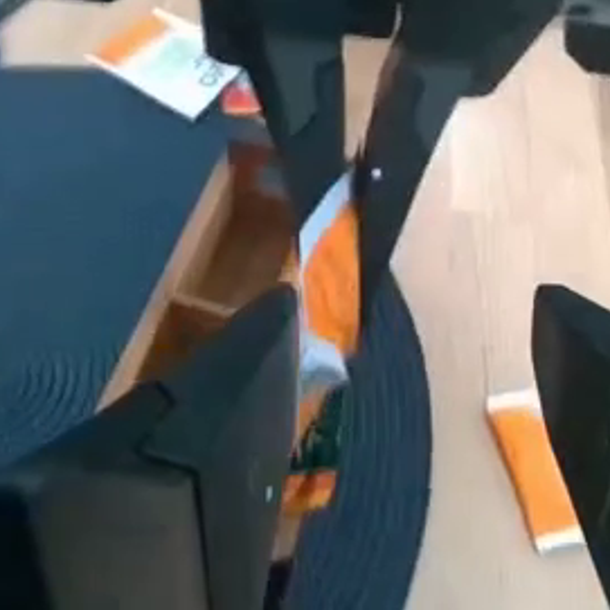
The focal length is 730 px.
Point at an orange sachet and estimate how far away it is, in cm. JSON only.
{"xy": [512, 408], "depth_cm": 33.3}
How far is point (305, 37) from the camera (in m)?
0.150
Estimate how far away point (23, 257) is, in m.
0.343
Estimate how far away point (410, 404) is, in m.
0.327
